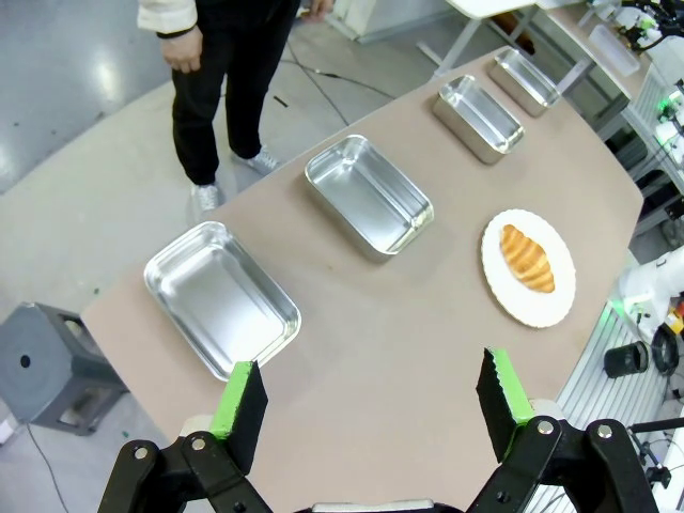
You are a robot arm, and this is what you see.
[request] Guess how far pixel (311,160) is from the lens.
Options: 1164 mm | 798 mm | 547 mm
[reply] 547 mm
[request] Pick the farther one: pixel (28,99) or pixel (578,227).
Options: pixel (28,99) | pixel (578,227)
[reply] pixel (28,99)
[request] Depth estimate for pixel (21,183), please.
Options: 1296 mm | 1858 mm
[reply] 1296 mm
[request] Compute the norm of the vector from pixel (435,447) to pixel (311,160).
Options: 113 mm | 452 mm | 226 mm | 57 mm
[reply] 452 mm
[request] Let me check the distance from pixel (667,267) to pixel (251,162).
Options: 1511 mm | 690 mm
[reply] 1511 mm
[request] How far into the scene is pixel (251,162), counting from the camera?
Options: 1553 mm | 723 mm
[reply] 1553 mm
[request] How much distance lies between pixel (28,99) and pixel (578,227), point to point?
Options: 2389 mm | 4813 mm
[reply] 2389 mm
[request] Let me know the depth of pixel (435,447).
Options: 505 mm | 1306 mm | 812 mm
[reply] 505 mm
